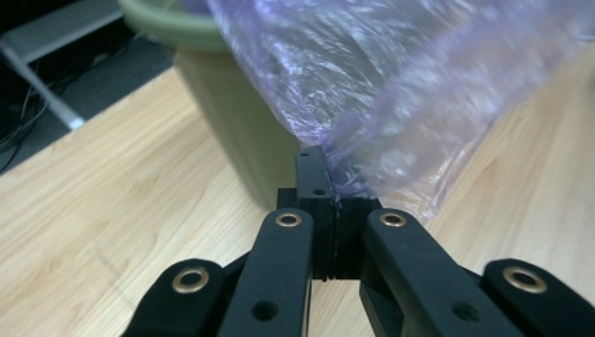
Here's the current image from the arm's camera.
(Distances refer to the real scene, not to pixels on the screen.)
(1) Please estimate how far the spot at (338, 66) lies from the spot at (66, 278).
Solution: 31.4 cm.
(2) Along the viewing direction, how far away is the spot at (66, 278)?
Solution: 27.8 cm.
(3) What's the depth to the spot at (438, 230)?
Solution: 26.5 cm.
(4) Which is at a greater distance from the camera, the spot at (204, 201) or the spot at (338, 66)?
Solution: The spot at (204, 201).
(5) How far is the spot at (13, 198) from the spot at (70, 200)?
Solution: 7.7 cm.
